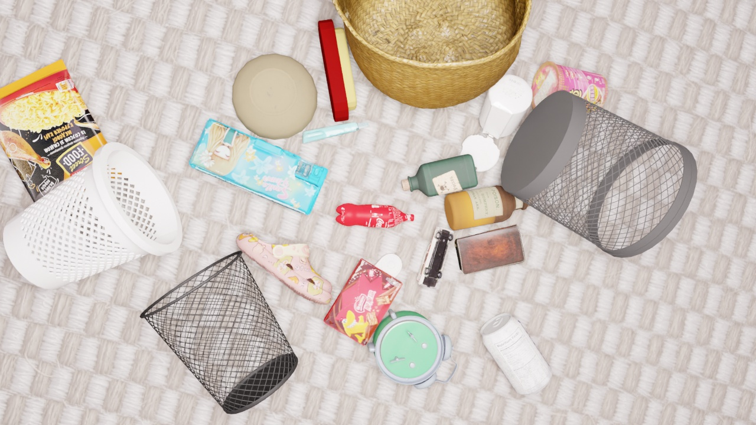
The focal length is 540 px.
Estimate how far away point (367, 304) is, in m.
0.965
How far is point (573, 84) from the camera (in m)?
0.943
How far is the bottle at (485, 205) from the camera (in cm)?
98.8
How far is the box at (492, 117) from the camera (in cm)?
96.9
